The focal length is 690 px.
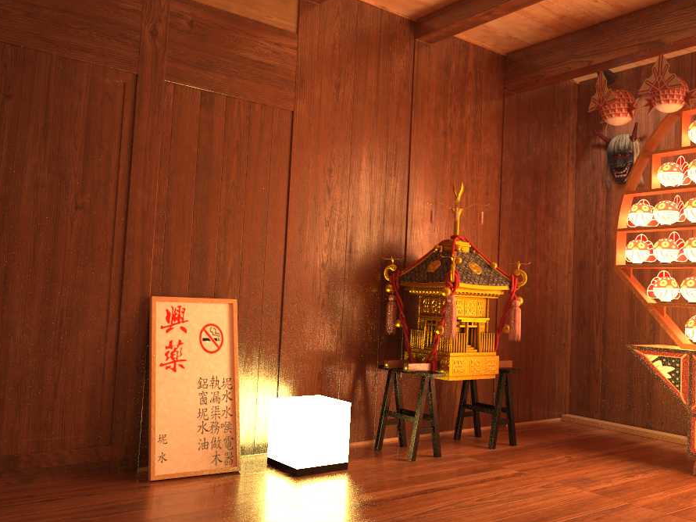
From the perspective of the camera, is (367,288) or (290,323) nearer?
(290,323)

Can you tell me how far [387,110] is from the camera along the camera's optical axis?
4054mm

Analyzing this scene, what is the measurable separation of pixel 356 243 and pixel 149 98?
4.35 feet

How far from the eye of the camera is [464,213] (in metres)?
4.40

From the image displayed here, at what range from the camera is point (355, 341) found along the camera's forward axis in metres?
3.90

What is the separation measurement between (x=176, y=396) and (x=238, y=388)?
11.3 inches

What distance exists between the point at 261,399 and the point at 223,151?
4.13 ft

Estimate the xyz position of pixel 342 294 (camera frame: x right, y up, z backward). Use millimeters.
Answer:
(-28, -188, -3854)

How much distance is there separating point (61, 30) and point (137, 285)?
113 cm

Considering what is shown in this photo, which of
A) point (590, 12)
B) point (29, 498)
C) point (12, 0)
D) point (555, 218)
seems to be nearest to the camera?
point (29, 498)

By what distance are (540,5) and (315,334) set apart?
7.40 ft

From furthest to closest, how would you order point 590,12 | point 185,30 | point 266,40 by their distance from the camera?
point 590,12 > point 266,40 > point 185,30

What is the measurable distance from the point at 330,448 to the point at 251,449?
486mm

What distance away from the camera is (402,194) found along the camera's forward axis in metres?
4.11

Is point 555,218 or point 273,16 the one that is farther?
point 555,218

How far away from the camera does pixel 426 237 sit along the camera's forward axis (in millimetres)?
4212

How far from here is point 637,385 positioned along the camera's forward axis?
14.8 ft

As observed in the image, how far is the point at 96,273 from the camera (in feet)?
10.3

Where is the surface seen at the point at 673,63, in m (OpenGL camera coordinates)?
(2.19, 1.33, -4.46)

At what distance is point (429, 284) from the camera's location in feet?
12.3

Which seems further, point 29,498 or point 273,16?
point 273,16

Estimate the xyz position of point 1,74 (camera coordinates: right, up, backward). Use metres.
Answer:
(-1.40, 0.76, -2.94)

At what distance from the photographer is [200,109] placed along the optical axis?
341 centimetres
